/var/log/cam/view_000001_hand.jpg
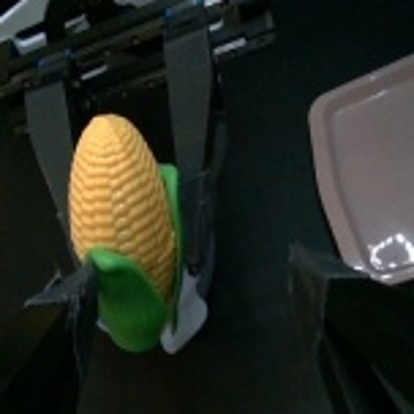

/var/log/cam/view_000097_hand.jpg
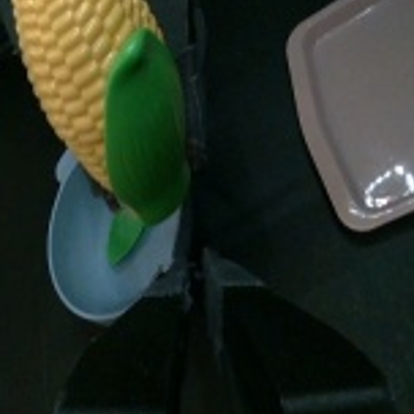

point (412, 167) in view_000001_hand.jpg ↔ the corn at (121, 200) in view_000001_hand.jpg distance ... 23.0 centimeters
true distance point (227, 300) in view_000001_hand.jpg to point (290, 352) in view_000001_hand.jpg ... 5.5 centimeters
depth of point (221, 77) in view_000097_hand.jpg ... 34.0 centimeters
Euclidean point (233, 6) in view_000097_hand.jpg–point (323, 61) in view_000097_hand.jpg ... 9.7 centimeters
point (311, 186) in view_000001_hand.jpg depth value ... 33.1 centimeters
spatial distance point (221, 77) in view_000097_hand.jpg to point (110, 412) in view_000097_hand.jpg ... 28.9 centimeters
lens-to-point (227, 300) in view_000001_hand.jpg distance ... 31.7 centimeters
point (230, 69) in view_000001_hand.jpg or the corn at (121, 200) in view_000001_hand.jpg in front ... The corn at (121, 200) in view_000001_hand.jpg
